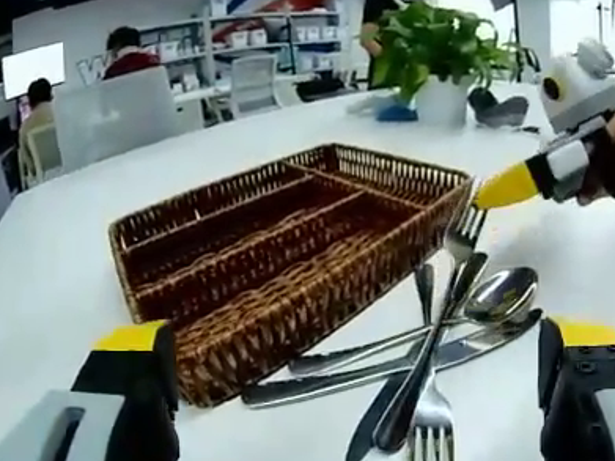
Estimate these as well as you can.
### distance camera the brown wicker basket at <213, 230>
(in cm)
34.6

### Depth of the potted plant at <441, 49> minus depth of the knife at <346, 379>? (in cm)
38.1

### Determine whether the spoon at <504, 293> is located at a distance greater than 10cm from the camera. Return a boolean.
true

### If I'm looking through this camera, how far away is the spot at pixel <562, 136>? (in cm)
22.5

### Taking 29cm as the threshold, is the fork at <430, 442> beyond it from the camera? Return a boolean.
false

